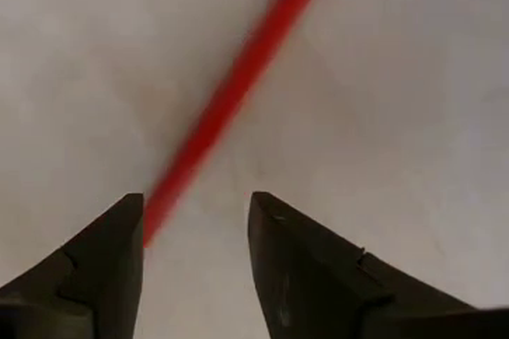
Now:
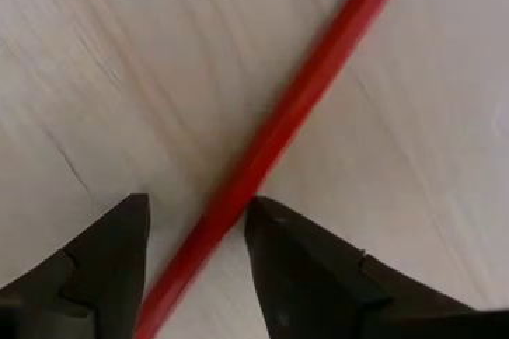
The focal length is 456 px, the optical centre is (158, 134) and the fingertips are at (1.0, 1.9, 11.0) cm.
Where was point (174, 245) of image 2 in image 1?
[153, 185]
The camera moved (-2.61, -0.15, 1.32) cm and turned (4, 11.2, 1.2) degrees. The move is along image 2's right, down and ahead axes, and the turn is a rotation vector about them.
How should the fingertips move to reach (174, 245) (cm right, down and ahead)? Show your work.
Match in image 1: (153, 185)
Lens distortion: small
Without the rotation = (153, 185) rotated by (-4, -11.2, -1.2) degrees = (63, 220)
Disparity in x = 63 - 174 = -111 px
Pixels from centre = 63 - 158 = -95 px
Depth = (focal length × move right - pixels from centre × move ahead) / disparity = (456 × (-2.61) - (-95) × 1.32) / (-111) = (-1190.16 - (-125.4)) / (-111) = -1064.76 / (-111) = 9.6 cm
Right of the camera = (x - centre x) × depth / focal length = (174 - 158) × 9.6 / 456 = 0.3 cm
Down from the camera = (y - centre y) × depth / focal length = (245 - 134) × 9.6 / 456 = 2.3 cm
Offset = (right, down, depth) - fingertips = (0.3, 2.3, 9.6) - (1.0, 1.9, 11.0) = (-0.7, 0.4, -1.4) cm
Would closing now pinch that exact spot? yes
